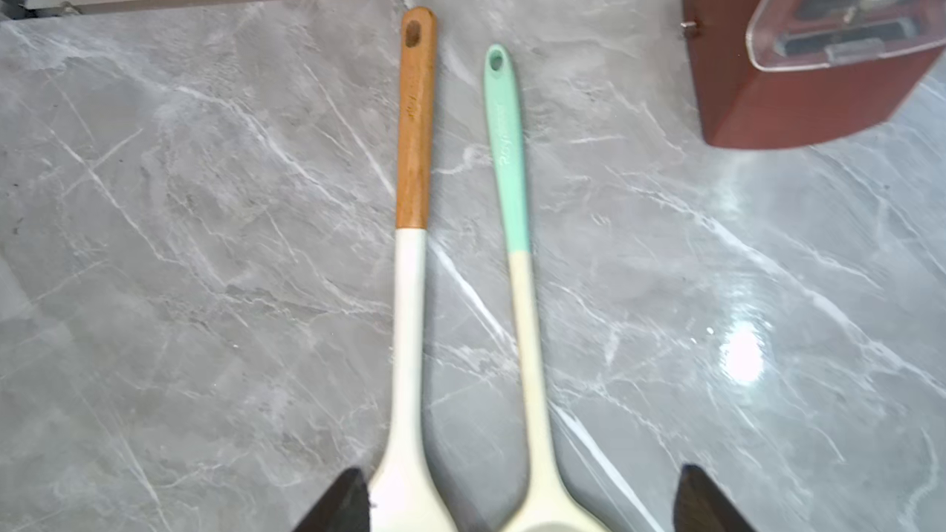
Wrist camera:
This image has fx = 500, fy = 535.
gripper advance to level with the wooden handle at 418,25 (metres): 0.242
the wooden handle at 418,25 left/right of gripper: left
